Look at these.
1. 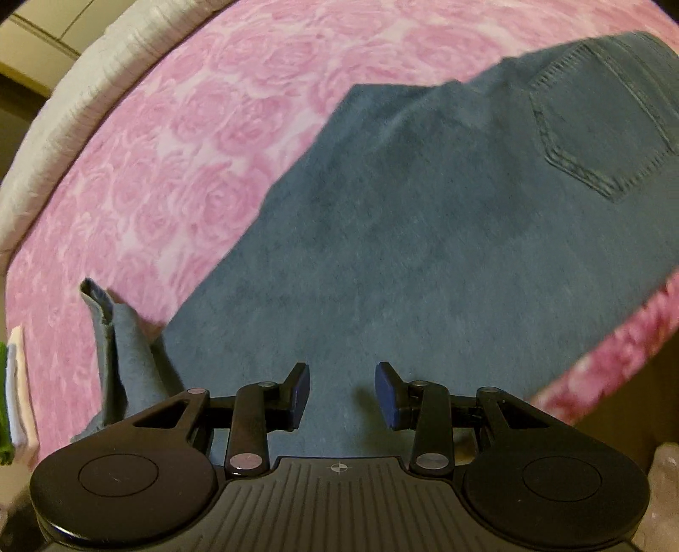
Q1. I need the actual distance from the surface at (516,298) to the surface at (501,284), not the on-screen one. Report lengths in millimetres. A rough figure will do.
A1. 12 mm

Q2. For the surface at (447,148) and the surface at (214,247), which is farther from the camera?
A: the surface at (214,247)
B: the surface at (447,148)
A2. A: the surface at (214,247)

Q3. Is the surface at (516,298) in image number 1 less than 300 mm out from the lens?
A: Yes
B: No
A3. A: Yes

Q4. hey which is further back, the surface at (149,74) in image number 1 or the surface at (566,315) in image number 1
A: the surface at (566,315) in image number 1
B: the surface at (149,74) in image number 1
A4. B: the surface at (149,74) in image number 1

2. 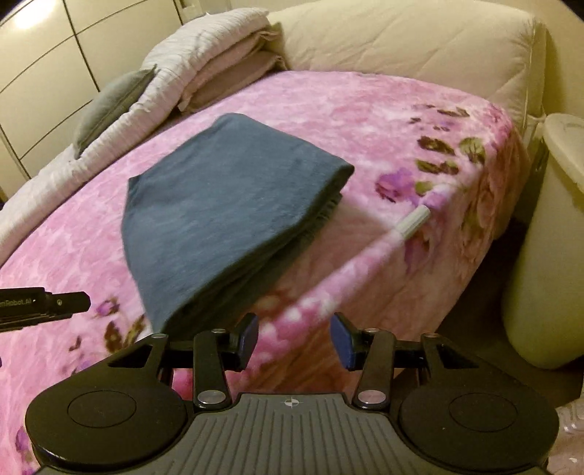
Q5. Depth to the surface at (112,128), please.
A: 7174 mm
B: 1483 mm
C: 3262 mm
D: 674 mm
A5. D: 674 mm

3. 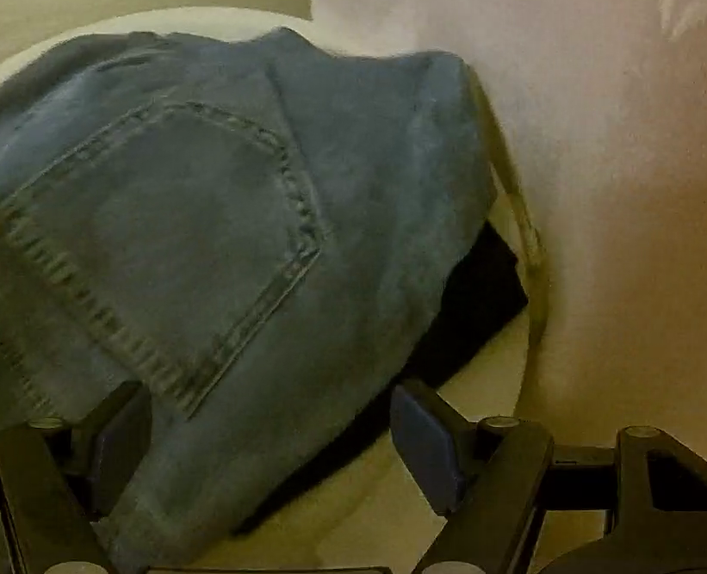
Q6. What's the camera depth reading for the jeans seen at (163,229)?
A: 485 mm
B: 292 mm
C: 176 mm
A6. B: 292 mm

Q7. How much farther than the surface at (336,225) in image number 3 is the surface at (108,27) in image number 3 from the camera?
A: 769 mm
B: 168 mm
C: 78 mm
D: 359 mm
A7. B: 168 mm

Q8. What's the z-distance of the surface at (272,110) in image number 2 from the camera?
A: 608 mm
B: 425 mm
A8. A: 608 mm

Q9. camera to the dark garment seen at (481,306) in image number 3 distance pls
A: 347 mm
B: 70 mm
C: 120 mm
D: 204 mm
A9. A: 347 mm

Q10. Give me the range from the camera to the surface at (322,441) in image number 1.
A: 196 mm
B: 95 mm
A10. A: 196 mm

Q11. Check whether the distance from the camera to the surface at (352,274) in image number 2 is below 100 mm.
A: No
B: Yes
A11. A: No

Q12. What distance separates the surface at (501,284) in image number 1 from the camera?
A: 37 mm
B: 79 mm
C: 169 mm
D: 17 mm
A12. C: 169 mm

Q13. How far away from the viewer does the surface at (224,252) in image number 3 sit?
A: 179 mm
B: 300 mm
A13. B: 300 mm

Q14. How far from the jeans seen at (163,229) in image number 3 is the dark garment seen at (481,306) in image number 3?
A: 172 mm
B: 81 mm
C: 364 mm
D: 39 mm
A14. A: 172 mm

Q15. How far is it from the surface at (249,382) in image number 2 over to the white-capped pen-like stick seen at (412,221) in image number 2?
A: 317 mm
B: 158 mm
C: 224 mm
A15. C: 224 mm

